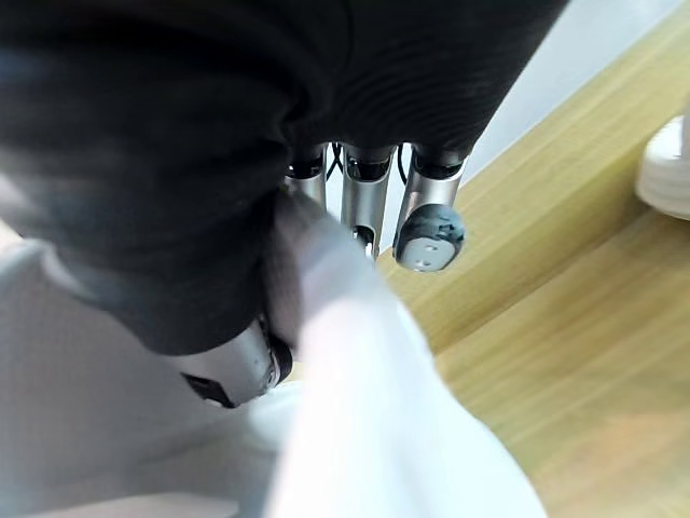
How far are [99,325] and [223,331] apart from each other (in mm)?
29

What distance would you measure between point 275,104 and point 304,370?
0.050 metres

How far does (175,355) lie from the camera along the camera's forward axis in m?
0.073

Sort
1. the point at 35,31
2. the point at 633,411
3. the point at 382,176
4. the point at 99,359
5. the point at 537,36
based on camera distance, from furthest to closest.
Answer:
the point at 633,411 → the point at 382,176 → the point at 99,359 → the point at 537,36 → the point at 35,31

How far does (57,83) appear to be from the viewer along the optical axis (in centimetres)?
3.5

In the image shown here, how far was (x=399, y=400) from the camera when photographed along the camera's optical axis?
6.3cm

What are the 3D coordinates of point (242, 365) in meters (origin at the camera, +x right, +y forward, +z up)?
(-0.023, 0.080, -0.023)

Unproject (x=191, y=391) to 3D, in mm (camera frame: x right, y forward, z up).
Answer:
(-38, 85, -31)

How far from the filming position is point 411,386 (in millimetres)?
65

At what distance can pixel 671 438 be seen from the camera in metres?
0.144

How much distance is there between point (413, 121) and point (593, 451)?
0.187 meters

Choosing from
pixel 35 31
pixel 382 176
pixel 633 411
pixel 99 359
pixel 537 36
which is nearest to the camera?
pixel 35 31

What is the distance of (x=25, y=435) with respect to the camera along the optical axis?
0.244 ft

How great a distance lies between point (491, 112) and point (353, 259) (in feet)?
0.145

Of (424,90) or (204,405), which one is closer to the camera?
(424,90)

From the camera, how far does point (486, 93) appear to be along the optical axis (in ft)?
0.206

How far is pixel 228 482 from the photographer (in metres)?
0.084

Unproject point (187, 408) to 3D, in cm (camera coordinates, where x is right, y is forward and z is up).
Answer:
(-3.8, 8.4, -3.5)

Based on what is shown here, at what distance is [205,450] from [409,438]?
57mm

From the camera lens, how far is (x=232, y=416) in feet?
0.303

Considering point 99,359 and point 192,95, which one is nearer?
point 192,95

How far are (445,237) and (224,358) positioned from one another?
2.85 inches

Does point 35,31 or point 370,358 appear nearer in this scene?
point 35,31
